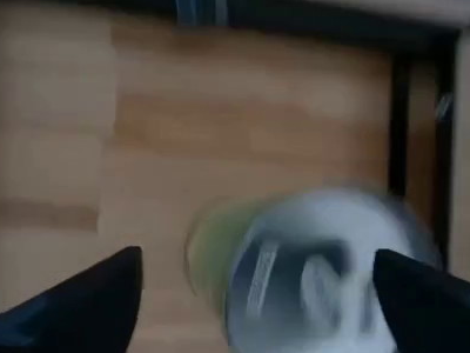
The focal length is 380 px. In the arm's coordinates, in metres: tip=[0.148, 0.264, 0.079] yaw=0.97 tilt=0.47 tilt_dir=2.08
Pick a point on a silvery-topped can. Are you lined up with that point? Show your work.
Silvery-topped can: pixel (281, 251)
Going straight down, the gripper lands at: (264, 269)
Offset right in the picture ≈ 0.005 m
Offset up in the picture ≈ 0.006 m
Picture right, in the arm's axes = (cos(yaw), sin(yaw)) = (cos(0.97), sin(0.97)) = (0.565, 0.825)
Picture up, in the arm's axes = (-sin(yaw), cos(yaw)) = (-0.825, 0.565)
Move = offset right · picture right + offset up · picture up = 0.005 · (0.565, 0.825) + 0.006 · (-0.825, 0.565) = (-0.002, 0.008) m
New position = tip + move = (0.148, 0.264) + (-0.002, 0.008) = (0.146, 0.272) m
Distance to move = √((-0.002)² + 0.008²) = 0.008 m
Lined up (within 0.02 m)? 0.008 < 0.02, so yes
